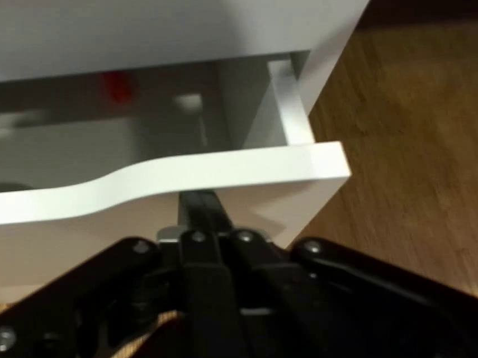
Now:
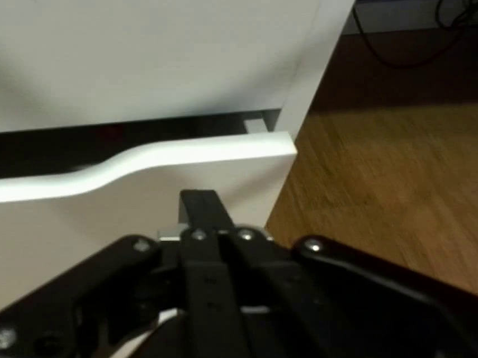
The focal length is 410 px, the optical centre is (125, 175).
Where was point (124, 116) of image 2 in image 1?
[124, 64]
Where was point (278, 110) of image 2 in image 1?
[307, 52]
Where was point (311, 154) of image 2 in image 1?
[344, 76]
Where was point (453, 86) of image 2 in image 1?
out of view
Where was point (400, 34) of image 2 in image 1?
out of view
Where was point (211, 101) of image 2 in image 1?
[226, 45]
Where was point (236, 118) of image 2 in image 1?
[260, 60]
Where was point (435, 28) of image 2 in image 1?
out of view
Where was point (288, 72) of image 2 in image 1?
[323, 8]
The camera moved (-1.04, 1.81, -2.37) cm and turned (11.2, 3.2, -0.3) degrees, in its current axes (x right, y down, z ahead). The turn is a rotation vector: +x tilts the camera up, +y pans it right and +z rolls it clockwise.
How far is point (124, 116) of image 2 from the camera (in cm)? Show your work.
Match in image 1: (124, 64)
Lens distortion: small
With the camera's turn undone = (124, 64) rotated by (-11.2, -3.2, 0.3) degrees = (102, 147)
Disparity in y = 147 − 116 = 31 px
Pixels from centre = 147 − 175 = -28 px
Depth = (focal length × move down − pixels from centre × move ahead) / disparity = (410 × 1.81 − (-28) × (-2.37)) / 31 = (742.1 − 66.36) / 31 = 675.74 / 31 = 21.8 cm
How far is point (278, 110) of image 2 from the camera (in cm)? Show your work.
Match in image 1: (307, 52)
Lens distortion: small
With the camera's turn undone = (307, 52) rotated by (-11.2, -3.2, 0.3) degrees = (274, 138)
Disparity in y = 138 − 110 = 28 px
Pixels from centre = 138 − 175 = -37 px
Depth = (focal length × move down − pixels from centre × move ahead) / disparity = (410 × 1.81 − (-37) × (-2.37)) / 28 = (742.1 − 87.69) / 28 = 654.41 / 28 = 23.4 cm
